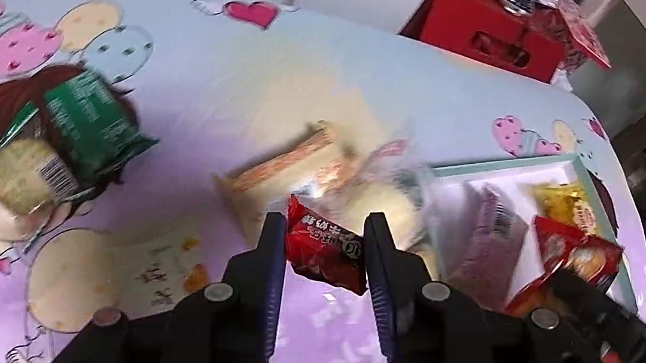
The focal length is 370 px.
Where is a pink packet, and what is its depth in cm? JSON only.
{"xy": [488, 240], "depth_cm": 26.1}
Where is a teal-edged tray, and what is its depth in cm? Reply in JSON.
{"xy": [503, 168], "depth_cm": 33.9}
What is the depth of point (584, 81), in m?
1.094
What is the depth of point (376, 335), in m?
0.221
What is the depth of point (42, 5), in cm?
25.4
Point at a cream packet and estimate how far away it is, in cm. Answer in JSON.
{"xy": [162, 267], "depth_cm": 18.2}
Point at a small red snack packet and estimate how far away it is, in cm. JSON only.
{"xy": [323, 249], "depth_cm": 11.8}
